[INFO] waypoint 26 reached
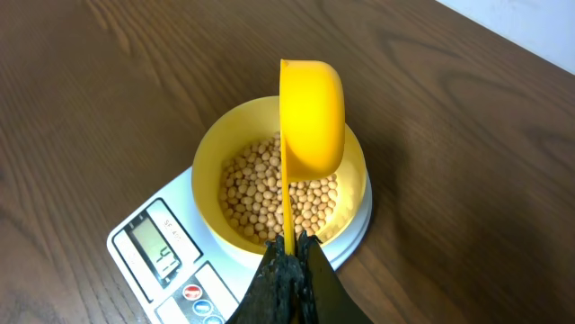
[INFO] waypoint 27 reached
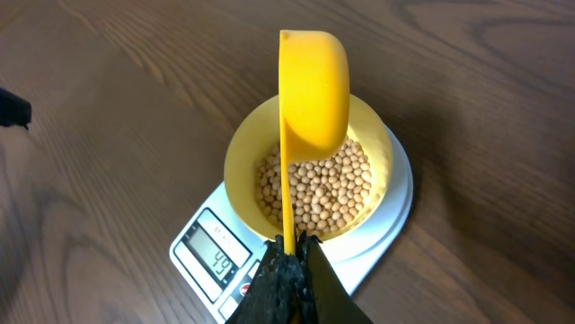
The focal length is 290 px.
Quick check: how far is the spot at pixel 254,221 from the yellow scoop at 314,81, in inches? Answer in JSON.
{"estimate_in": 4.7}
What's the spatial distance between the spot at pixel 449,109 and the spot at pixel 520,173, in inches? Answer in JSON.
{"estimate_in": 3.1}
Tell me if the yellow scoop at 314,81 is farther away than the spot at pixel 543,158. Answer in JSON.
{"estimate": false}
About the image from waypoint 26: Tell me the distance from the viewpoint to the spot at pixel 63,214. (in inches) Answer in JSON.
{"estimate_in": 10.9}
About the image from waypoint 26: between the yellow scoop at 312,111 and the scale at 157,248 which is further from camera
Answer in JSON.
{"estimate": "scale"}
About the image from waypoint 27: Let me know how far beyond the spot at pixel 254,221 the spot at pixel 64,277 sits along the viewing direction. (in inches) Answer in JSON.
{"estimate_in": 4.4}
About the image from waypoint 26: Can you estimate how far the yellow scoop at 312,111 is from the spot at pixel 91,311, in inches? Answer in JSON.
{"estimate_in": 10.0}
